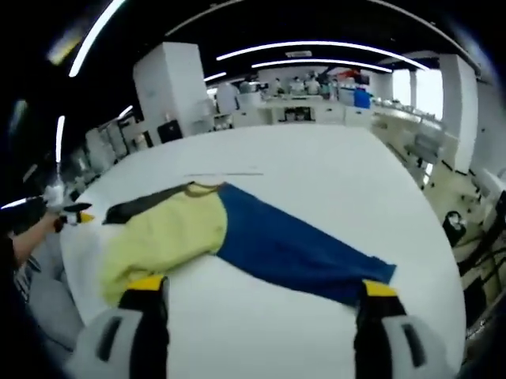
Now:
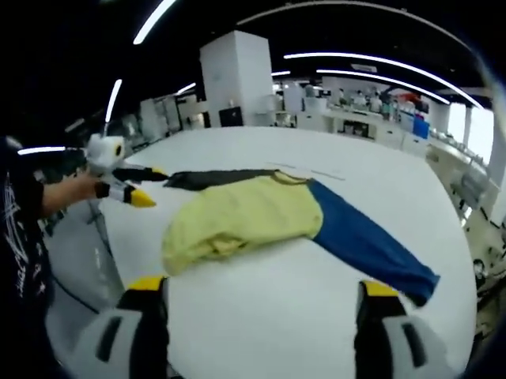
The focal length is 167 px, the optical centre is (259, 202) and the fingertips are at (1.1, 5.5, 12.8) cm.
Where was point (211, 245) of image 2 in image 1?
[127, 278]
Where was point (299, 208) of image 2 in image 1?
[204, 222]
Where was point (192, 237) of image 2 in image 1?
[114, 273]
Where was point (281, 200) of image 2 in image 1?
[190, 217]
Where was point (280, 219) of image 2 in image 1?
[185, 238]
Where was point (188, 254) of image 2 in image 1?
[114, 289]
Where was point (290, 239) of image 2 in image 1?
[194, 258]
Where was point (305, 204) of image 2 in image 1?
[211, 214]
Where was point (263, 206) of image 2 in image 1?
[172, 227]
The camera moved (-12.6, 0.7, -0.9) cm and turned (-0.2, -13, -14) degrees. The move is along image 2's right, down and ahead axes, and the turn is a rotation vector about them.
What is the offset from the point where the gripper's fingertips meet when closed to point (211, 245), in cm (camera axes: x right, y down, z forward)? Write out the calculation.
Match in image 1: (127, 278)
Lens distortion: too large to triangulate
Depth ≈ 26.9 cm
Right of the camera ≈ -8.1 cm
Down from the camera ≈ 7.2 cm
Offset = (right, down, depth) - fingertips = (-8.1, 7.2, 26.9) - (1.1, 5.5, 12.8) = (-9.2, 1.7, 14.1) cm
Between the fingers? no
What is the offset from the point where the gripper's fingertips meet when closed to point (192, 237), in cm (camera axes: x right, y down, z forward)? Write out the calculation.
Match in image 1: (114, 273)
Lens distortion: too large to triangulate
Depth ≈ 30.3 cm
Right of the camera ≈ -13.1 cm
Down from the camera ≈ 6.8 cm
Offset = (right, down, depth) - fingertips = (-13.1, 6.8, 30.3) - (1.1, 5.5, 12.8) = (-14.2, 1.3, 17.5) cm
Between the fingers? no
